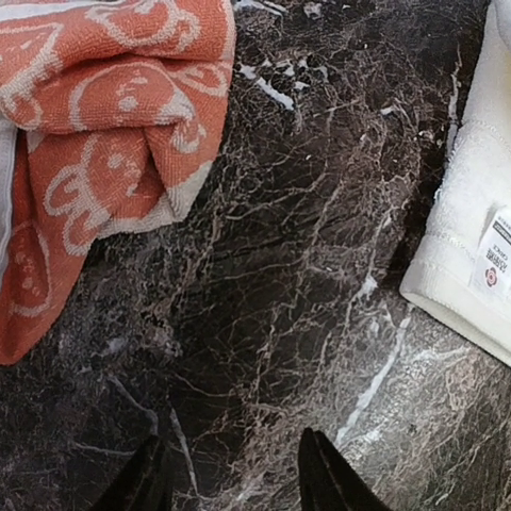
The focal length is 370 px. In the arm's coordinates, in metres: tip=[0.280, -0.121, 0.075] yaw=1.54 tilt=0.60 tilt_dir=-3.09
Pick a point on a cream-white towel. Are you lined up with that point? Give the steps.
Cream-white towel: pixel (493, 270)
Going straight down, the gripper lands at: (243, 402)
Gap right in the image ≈ 0.125 m
Gap up in the image ≈ 0.055 m
Image right, in the arm's axes = (cos(yaw), sin(yaw)) = (cos(1.54), sin(1.54)) = (0.031, 1.000)
Image up, in the arm's axes = (-sin(yaw), cos(yaw)) = (-1.000, 0.031)
Move = gap right * image right + gap up * image up = 0.125 * (0.031, 1.000) + 0.055 * (-1.000, 0.031) = (-0.051, 0.127) m
New position = tip + move = (0.280, -0.121) + (-0.051, 0.127) = (0.229, 0.006) m
Distance to move = sqrt((-0.051)^2 + 0.127^2) = 0.137 m
Lined up (within 0.02 m)? 0.137 >= 0.02, so no
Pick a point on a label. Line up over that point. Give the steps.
Label: pixel (507, 238)
Going straight down, the gripper lands at: (243, 402)
Gap right in the image ≈ 0.138 m
Gap up in the image ≈ 0.070 m
Image right, in the arm's axes = (cos(yaw), sin(yaw)) = (cos(1.54), sin(1.54)) = (0.031, 1.000)
Image up, in the arm's axes = (-sin(yaw), cos(yaw)) = (-1.000, 0.031)
Move = gap right * image right + gap up * image up = 0.138 * (0.031, 1.000) + 0.070 * (-1.000, 0.031) = (-0.066, 0.140) m
New position = tip + move = (0.280, -0.121) + (-0.066, 0.140) = (0.214, 0.019) m
Distance to move = sqrt((-0.066)^2 + 0.140^2) = 0.155 m
Lined up to begin with (within 0.02 m)? 0.155 >= 0.02, so no
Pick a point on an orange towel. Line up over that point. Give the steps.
Orange towel: pixel (114, 87)
Going straight down, the gripper lands at: (243, 402)
Gap right in the image ≈ -0.047 m
Gap up in the image ≈ 0.128 m
Image right, in the arm's axes = (cos(yaw), sin(yaw)) = (cos(1.54), sin(1.54)) = (0.031, 1.000)
Image up, in the arm's axes = (-sin(yaw), cos(yaw)) = (-1.000, 0.031)
Move = gap right * image right + gap up * image up = -0.047 * (0.031, 1.000) + 0.128 * (-1.000, 0.031) = (-0.129, -0.043) m
New position = tip + move = (0.280, -0.121) + (-0.129, -0.043) = (0.151, -0.164) m
Distance to move = sqrt((-0.129)^2 + (-0.043)^2) = 0.136 m
Lined up to begin with (within 0.02 m)? 0.136 >= 0.02, so no
